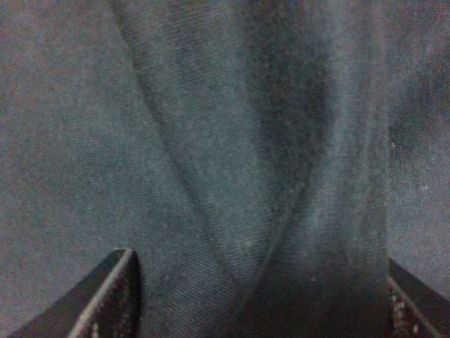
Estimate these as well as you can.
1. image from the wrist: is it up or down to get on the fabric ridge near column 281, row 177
up
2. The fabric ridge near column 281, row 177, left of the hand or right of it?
right
